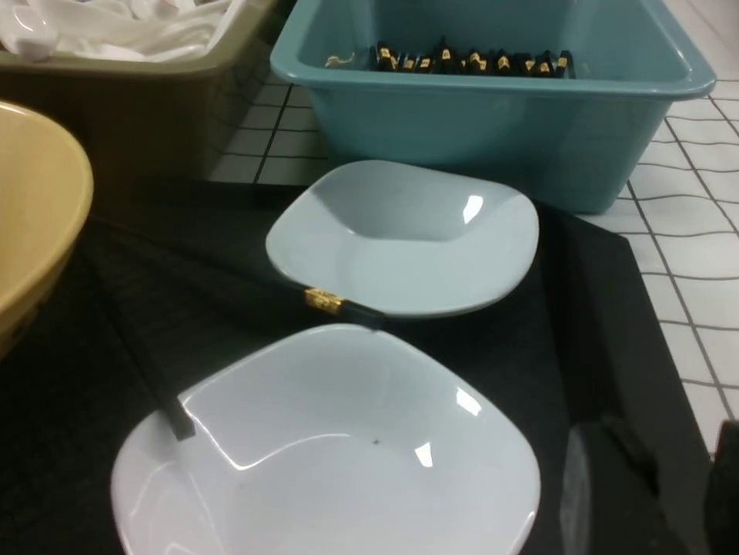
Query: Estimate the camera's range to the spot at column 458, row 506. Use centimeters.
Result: About 25.0 cm.
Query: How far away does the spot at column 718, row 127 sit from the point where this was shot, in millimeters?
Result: 504 mm, roughly.
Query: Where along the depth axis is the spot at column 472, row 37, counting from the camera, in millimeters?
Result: The spot at column 472, row 37 sits about 597 mm away.
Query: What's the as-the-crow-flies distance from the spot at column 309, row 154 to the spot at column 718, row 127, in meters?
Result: Roughly 0.300 m in a straight line.
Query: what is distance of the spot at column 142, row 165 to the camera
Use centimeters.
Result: Close to 41.7 cm.
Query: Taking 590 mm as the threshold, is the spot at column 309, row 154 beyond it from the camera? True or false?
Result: False
